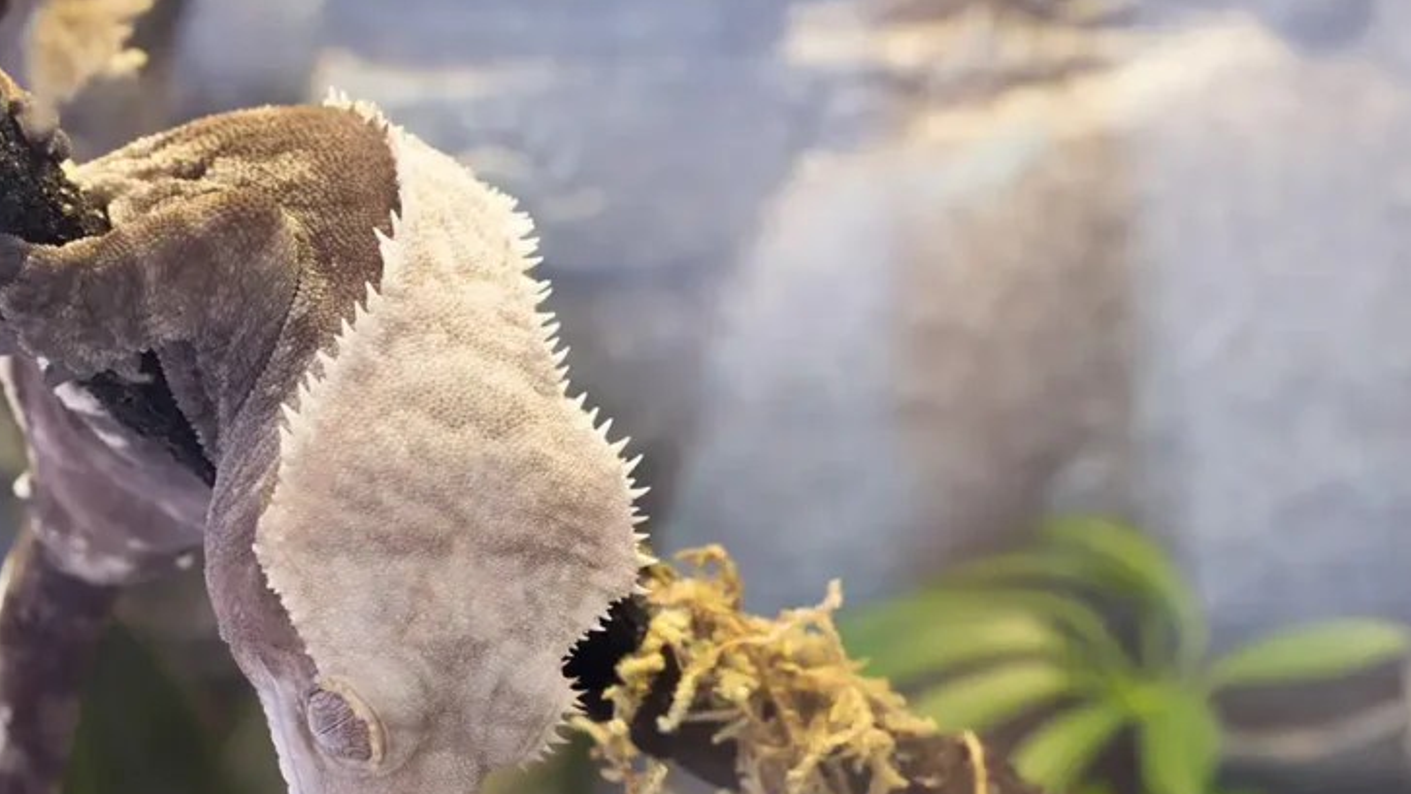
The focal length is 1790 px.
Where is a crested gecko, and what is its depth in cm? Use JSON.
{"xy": [346, 449], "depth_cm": 12.1}
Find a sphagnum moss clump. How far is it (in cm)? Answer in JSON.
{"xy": [783, 785], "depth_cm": 16.0}
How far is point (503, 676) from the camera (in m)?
0.122
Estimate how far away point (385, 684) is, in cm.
12.0
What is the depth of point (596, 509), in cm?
12.5
